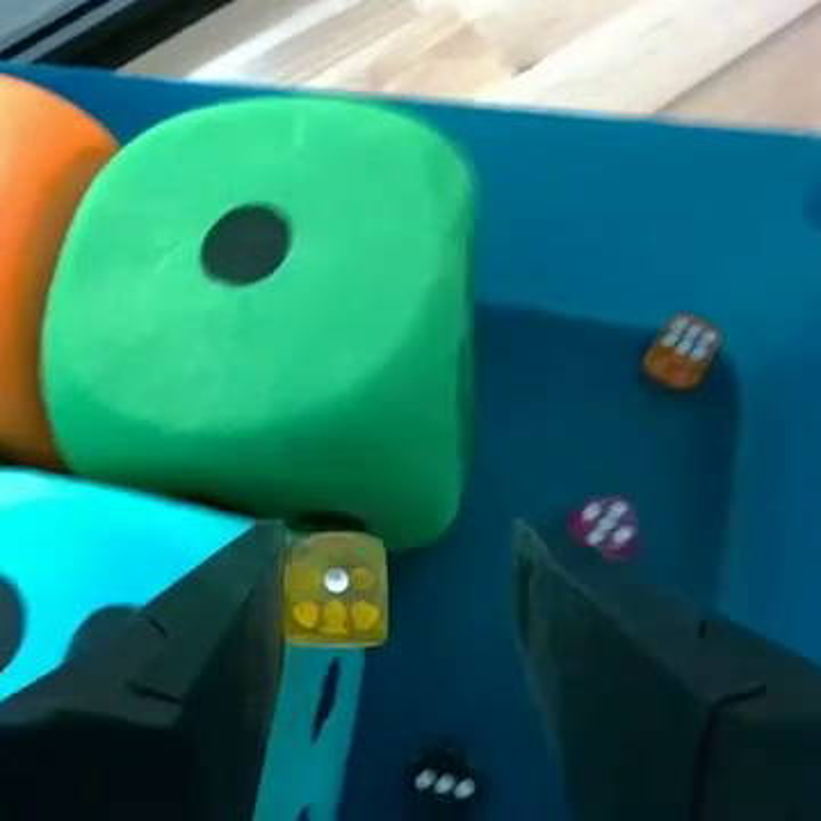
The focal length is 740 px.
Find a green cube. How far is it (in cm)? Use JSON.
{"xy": [261, 320], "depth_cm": 12.9}
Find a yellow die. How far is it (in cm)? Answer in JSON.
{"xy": [334, 587], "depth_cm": 10.4}
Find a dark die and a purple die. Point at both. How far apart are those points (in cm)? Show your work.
Dark die: at (445, 783), depth ≈ 17.0 cm
Purple die: at (603, 530), depth ≈ 17.3 cm
Offset in the image plane ≈ 6.9 cm
Depth offset = 17.3 − 17.0 = 0.3 cm
Total distance = √(offset in the image plane² + depth offset²) = √(6.9² + 0.3²) = 6.9 cm
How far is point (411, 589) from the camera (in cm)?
18.9
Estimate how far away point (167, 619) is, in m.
0.07
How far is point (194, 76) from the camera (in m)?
0.27
